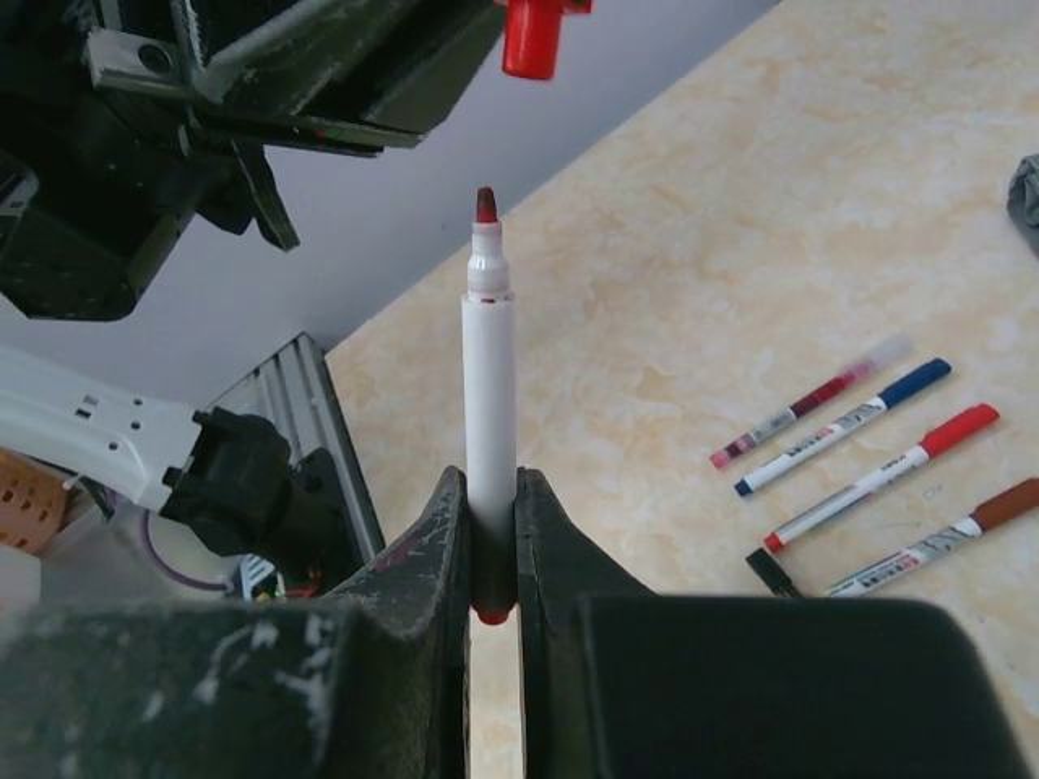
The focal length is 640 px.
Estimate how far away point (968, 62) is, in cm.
50.7
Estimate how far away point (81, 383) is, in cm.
40.5
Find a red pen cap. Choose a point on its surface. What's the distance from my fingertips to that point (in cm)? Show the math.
Where the fingertips would meet: pixel (503, 481), depth: about 14.9 cm
Red pen cap: pixel (971, 421), depth: about 34.2 cm
Ahead = object depth - fingertip depth = 34.2 - 14.9 = 19.3 cm
Right of the fingertips: about 25.0 cm
Down from the fingertips: about -0.6 cm
Distance = sqrt(ahead^2 + right^2 + down^2) = sqrt(19.3^2 + 25.0^2 + (-0.6)^2) = 31.6 cm
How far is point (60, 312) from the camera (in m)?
0.264
